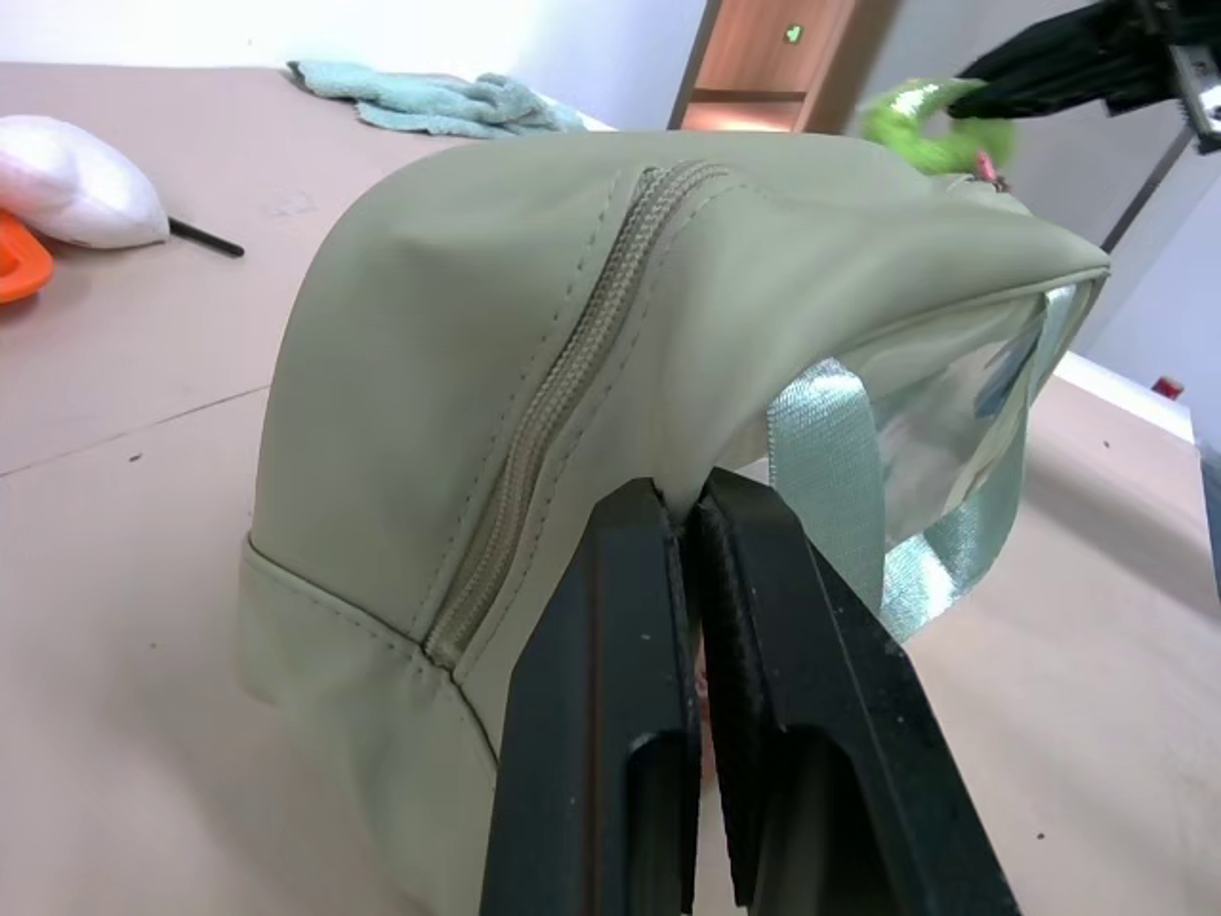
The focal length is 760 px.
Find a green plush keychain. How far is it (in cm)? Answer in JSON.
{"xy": [897, 115], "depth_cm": 30.4}
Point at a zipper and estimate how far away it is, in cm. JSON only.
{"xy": [662, 189], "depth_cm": 11.2}
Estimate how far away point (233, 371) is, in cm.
31.1
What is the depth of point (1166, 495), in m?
0.49
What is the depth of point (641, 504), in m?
0.09
